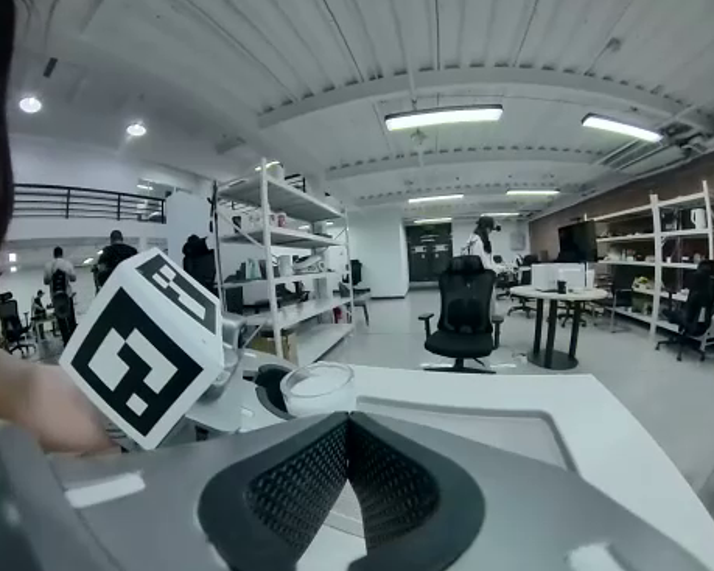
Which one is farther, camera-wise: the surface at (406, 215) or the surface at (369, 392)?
The surface at (406, 215).
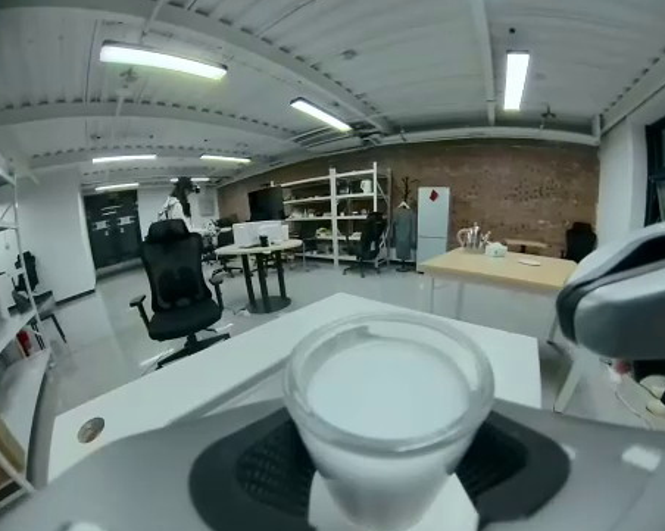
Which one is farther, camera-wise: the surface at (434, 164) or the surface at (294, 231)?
The surface at (294, 231).
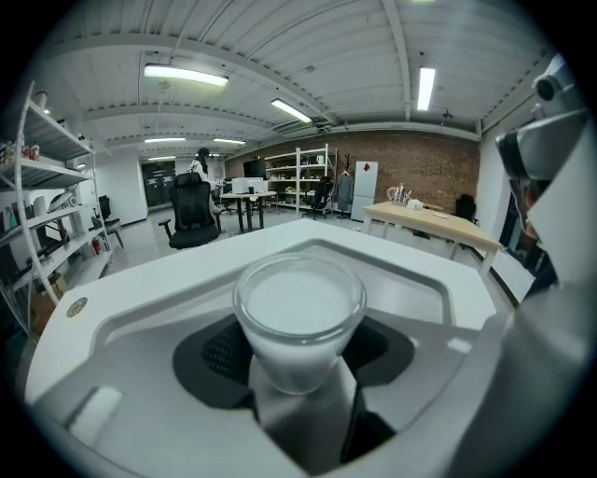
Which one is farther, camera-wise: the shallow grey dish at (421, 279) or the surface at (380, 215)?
The surface at (380, 215).
